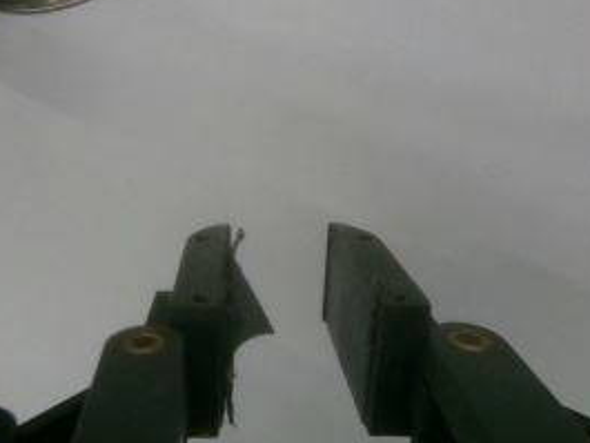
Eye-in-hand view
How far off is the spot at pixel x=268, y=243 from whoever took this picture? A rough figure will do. Approximately 19 centimetres.
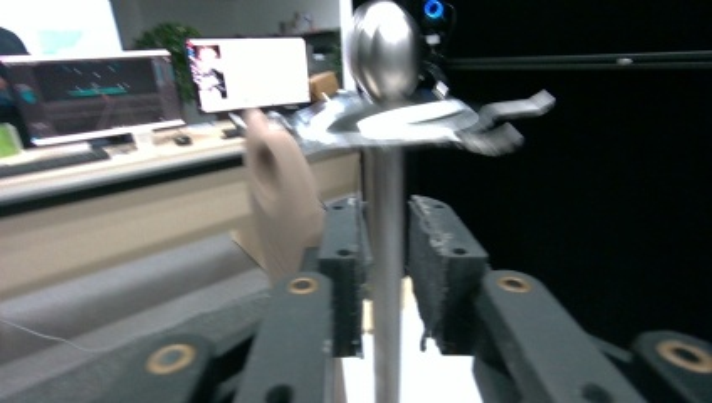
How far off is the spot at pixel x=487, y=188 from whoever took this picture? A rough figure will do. Approximately 133 centimetres.
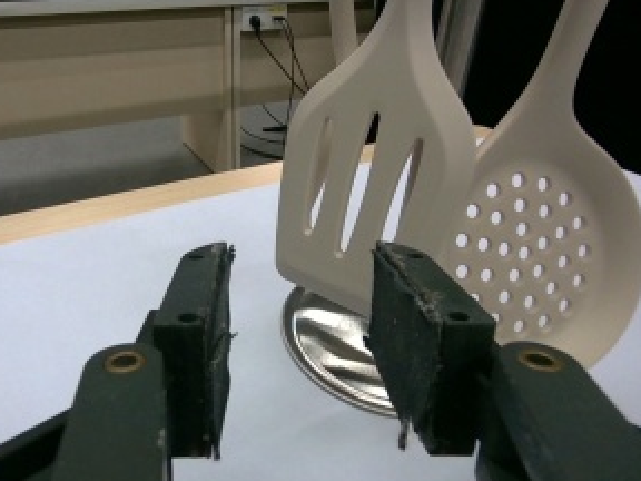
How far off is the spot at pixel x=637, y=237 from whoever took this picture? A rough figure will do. Approximately 24 centimetres.
